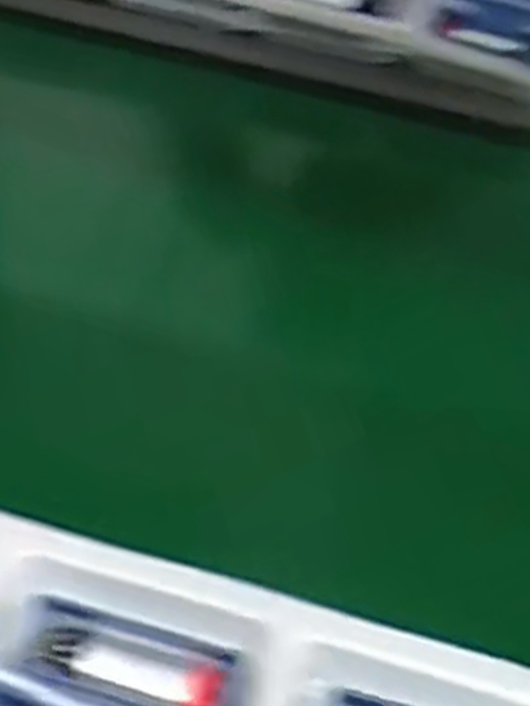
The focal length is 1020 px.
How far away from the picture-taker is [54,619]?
1.223 ft

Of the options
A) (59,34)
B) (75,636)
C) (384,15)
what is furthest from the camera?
(59,34)

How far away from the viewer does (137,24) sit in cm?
69.8

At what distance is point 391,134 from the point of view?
709 mm

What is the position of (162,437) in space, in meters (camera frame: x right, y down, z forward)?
(-0.088, 0.071, 0.885)

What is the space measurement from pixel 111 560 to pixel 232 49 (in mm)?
419

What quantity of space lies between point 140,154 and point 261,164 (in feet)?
0.312

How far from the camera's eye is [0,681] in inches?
13.96

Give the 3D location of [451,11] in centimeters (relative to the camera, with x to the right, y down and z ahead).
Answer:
(11.9, -21.8, 64.4)

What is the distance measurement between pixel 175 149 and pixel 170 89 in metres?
0.048

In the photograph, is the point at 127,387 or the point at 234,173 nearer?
the point at 234,173

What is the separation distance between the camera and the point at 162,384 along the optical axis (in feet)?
2.807

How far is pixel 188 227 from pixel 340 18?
0.673 feet

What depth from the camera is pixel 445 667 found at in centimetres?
39.0

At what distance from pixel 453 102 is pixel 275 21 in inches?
5.18

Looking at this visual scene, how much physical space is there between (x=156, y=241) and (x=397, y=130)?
20.7cm

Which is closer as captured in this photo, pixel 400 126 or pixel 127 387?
pixel 400 126

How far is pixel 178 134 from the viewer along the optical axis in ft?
2.423

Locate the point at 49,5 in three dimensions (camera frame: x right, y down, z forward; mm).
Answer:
(-151, -244, 698)

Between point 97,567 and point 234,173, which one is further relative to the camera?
point 234,173

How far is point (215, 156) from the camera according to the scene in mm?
740

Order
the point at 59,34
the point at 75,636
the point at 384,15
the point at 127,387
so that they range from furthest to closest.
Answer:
1. the point at 127,387
2. the point at 59,34
3. the point at 384,15
4. the point at 75,636

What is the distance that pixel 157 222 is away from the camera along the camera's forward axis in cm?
78.2
